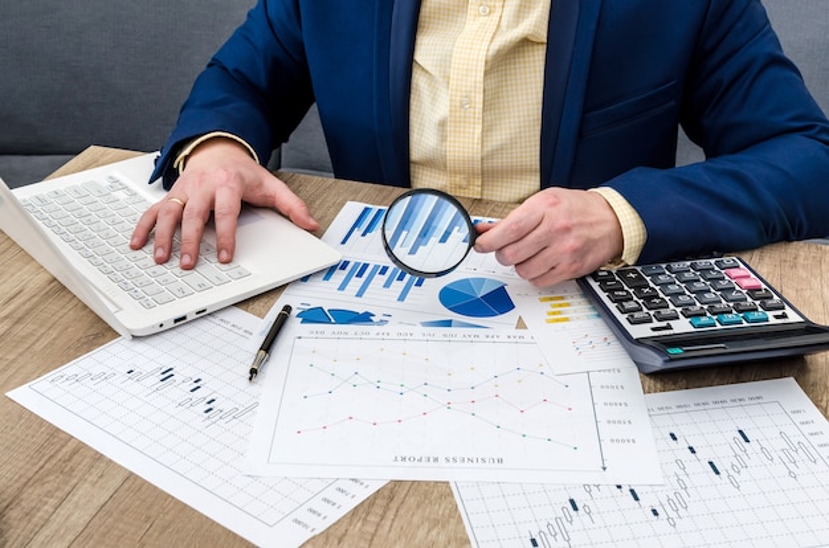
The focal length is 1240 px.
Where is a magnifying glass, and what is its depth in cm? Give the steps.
Pixel: (427, 232)
Endpoints: (383, 219), (472, 246)
Size in pixels = √((472 - 383)² + (246 - 219)²) = 93 px
Real size ≈ 7.8 cm
Distance from the camera = focal length · real size / size in pixels = 1240 · 7.8 / 93 = 104.0 cm
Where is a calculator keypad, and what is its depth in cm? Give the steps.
Pixel: (690, 297)
Endpoints: (595, 291), (801, 318)
Size in pixels = √((801 - 595)² + (318 - 291)²) = 208 px
Real size ≈ 17.0 cm
Distance from the camera = focal length · real size / size in pixels = 1240 · 17.0 / 208 = 101.3 cm
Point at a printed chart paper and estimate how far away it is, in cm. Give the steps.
Pixel: (444, 409)
Endpoints: (265, 397), (646, 425)
Size in pixels = √((646 - 265)² + (425 - 397)²) = 382 px
Real size ≈ 28.4 cm
Distance from the camera = focal length · real size / size in pixels = 1240 · 28.4 / 382 = 92.2 cm
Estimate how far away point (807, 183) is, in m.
1.15
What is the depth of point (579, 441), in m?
0.90
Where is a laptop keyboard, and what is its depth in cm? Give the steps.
Pixel: (110, 242)
Endpoints: (36, 195), (221, 285)
Size in pixels = √((221 - 36)² + (285 - 195)²) = 206 px
Real size ≈ 18.6 cm
Distance from the camera = focal length · real size / size in pixels = 1240 · 18.6 / 206 = 112.0 cm
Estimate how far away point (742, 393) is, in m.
0.95
